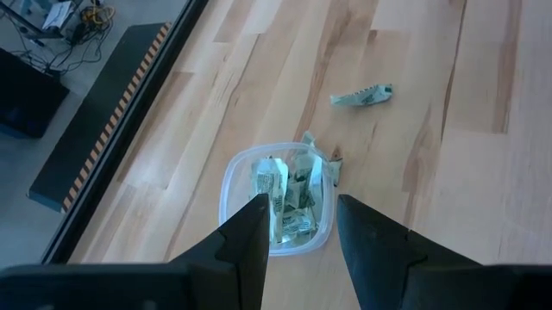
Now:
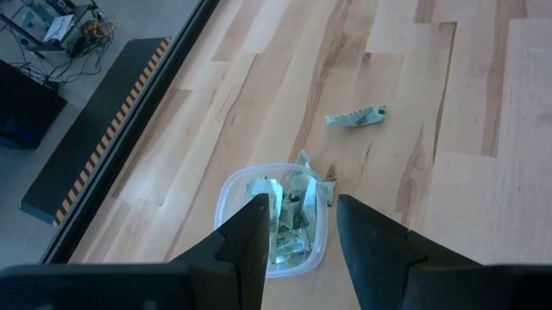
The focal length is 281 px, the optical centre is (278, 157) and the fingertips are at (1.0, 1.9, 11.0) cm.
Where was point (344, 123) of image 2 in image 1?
[349, 102]
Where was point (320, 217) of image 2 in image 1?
[326, 197]
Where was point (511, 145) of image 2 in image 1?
[523, 121]
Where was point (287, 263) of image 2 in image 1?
[293, 242]
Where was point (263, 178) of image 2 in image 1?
[268, 158]
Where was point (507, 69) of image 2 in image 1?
[520, 45]
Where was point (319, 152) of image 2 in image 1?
[324, 132]
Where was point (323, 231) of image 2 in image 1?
[330, 211]
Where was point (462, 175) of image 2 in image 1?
[471, 152]
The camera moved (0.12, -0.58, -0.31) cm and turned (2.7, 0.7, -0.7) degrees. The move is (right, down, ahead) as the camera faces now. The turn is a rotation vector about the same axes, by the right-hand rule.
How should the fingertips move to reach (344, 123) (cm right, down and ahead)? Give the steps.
Match in image 1: (349, 102)
Lens distortion: small
Corrected for the turn = (349, 102) rotated by (-2.7, -0.7, 0.7) degrees = (345, 117)
Shift in y = 117 - 123 = -6 px, too small to triangulate
Estimated depth ≈ 27.4 cm
Right of the camera = (x - centre x) · depth / focal length = (344 - 278) · 27.4 / 281 = 6.4 cm
Down from the camera = (y - centre y) · depth / focal length = (123 - 157) · 27.4 / 281 = -3.3 cm
From the fingertips = (right, down, depth) - fingertips = (6.4, -3.3, 27.4) - (1.0, 1.9, 11.0) = (5.4, -5.2, 16.4) cm
Between the fingers? no
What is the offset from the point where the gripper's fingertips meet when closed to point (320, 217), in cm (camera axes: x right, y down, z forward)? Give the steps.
Match in image 1: (326, 197)
Lens distortion: small
Corrected for the turn = (326, 197) rotated by (-2.7, -0.7, 0.7) degrees = (322, 211)
Shift in y = 211 - 217 = -6 px, too small to triangulate
Estimated depth ≈ 20.4 cm
Right of the camera = (x - centre x) · depth / focal length = (320 - 278) · 20.4 / 281 = 3.0 cm
Down from the camera = (y - centre y) · depth / focal length = (217 - 157) · 20.4 / 281 = 4.4 cm
From the fingertips = (right, down, depth) - fingertips = (3.0, 4.4, 20.4) - (1.0, 1.9, 11.0) = (2.0, 2.5, 9.4) cm
Between the fingers? no
